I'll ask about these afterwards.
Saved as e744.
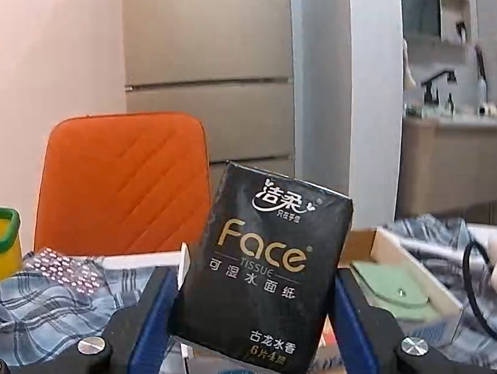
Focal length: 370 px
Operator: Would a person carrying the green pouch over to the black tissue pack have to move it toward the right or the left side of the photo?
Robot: Left
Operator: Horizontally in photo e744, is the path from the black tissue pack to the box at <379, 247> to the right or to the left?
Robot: Right
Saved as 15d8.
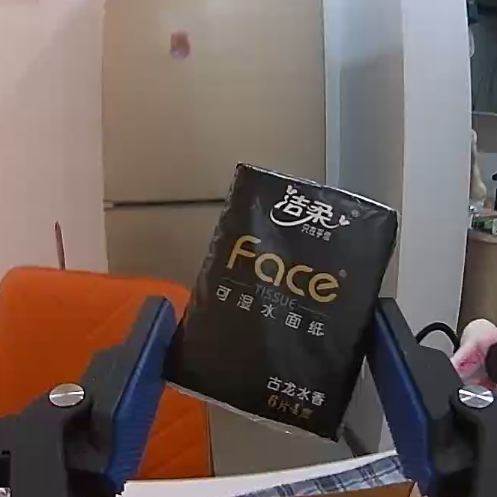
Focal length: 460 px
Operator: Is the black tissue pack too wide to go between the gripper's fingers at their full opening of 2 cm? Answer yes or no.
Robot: Yes
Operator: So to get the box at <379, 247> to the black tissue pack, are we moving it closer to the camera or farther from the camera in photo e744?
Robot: Closer
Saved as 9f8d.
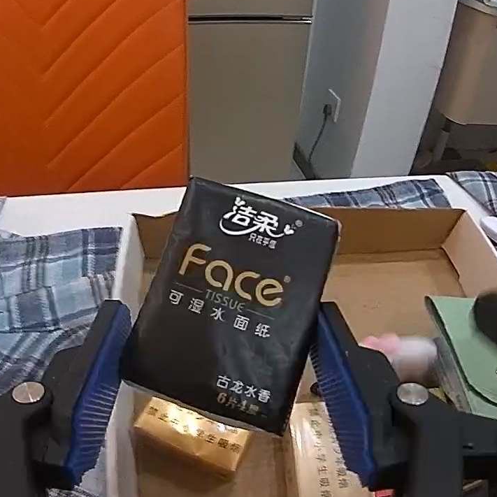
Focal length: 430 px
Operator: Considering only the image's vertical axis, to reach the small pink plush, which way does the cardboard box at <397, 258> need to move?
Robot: Down
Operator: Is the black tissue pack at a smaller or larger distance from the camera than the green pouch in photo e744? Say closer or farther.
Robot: Closer
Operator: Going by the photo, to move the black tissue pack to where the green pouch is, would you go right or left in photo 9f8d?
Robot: Right
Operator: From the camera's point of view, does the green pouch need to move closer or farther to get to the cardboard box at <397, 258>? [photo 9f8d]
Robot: Farther
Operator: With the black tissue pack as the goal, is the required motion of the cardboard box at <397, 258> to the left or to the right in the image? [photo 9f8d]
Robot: Left
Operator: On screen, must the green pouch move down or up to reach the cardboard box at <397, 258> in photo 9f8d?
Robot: Up
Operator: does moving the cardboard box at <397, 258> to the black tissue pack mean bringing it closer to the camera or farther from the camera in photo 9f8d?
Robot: Closer
